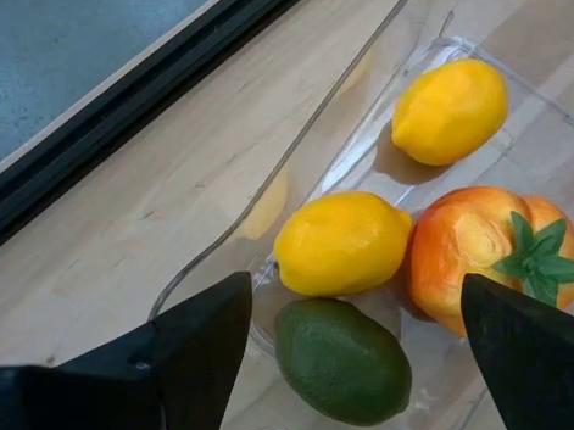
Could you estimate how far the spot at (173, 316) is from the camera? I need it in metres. It's 0.079 metres away.
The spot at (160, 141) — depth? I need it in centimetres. It's roughly 24.8 centimetres from the lens.
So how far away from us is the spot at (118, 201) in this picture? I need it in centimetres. I'd say 24.3 centimetres.
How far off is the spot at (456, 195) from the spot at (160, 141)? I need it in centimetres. Looks like 17.4 centimetres.
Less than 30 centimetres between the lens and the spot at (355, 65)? yes
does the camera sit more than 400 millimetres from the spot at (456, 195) no
